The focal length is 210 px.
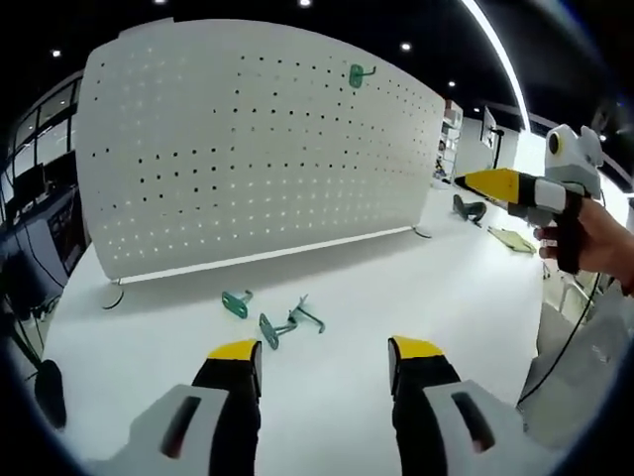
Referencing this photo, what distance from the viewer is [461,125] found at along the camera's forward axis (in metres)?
3.507

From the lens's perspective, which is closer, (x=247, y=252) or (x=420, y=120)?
(x=247, y=252)

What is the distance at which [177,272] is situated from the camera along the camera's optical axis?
0.882ft

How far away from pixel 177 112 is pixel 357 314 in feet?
1.129

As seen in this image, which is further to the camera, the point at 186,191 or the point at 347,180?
the point at 347,180

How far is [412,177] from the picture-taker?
43.9 centimetres

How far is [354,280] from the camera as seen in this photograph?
32.1cm

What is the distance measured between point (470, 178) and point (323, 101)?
0.764ft

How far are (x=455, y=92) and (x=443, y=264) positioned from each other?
5203 mm

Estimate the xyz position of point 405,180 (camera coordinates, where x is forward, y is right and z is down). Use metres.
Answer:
(0.432, 0.189, -0.139)

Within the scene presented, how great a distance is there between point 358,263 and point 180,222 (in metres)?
0.292

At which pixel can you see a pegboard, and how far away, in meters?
(249, 149), 0.247 meters

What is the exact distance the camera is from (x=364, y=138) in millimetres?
324

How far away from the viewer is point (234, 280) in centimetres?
28.4

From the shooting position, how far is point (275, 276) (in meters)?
0.307

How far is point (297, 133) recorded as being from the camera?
26.8 centimetres

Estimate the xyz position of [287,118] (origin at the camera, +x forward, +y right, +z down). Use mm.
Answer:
(250, -47, -171)

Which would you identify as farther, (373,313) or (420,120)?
(420,120)

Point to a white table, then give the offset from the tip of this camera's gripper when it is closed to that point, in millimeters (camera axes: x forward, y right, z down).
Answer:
(396, 288), offset (189, 122, 22)
